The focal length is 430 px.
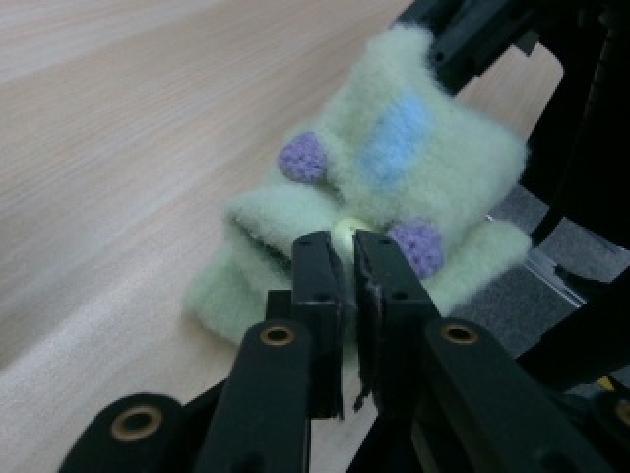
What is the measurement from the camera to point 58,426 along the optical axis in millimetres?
115

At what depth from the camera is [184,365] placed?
135 millimetres

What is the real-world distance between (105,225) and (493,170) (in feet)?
0.418

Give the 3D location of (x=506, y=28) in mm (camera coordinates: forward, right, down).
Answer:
(133, 60, -65)

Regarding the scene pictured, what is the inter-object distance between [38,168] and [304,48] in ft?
0.520

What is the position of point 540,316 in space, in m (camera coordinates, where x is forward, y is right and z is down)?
(1.170, 0.614, 0.217)

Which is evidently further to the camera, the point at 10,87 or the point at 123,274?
the point at 10,87

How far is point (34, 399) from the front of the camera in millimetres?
116

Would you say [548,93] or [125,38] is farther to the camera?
[548,93]

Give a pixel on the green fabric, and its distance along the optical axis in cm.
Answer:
(402, 148), 10.7 cm

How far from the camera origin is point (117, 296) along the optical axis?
139 millimetres

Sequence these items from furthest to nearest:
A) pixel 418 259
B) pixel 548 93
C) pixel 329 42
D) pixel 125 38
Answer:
pixel 548 93 → pixel 329 42 → pixel 125 38 → pixel 418 259

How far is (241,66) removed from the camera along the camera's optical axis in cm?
22.0

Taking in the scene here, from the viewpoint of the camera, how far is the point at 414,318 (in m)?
0.071

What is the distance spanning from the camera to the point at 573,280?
1.278m

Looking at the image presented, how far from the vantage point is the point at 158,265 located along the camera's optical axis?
0.490 feet

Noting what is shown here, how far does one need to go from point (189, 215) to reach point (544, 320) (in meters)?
1.233

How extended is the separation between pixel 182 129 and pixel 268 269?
0.092 metres
